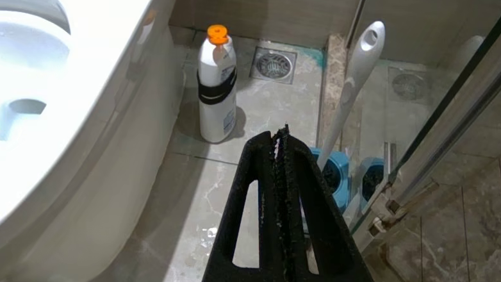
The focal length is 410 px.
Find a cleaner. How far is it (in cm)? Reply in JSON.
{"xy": [216, 61], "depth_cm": 65.4}
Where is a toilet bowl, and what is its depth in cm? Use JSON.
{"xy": [2, 78], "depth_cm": 60.2}
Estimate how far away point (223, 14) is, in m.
0.953
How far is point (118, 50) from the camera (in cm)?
44.1
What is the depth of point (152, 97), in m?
0.710
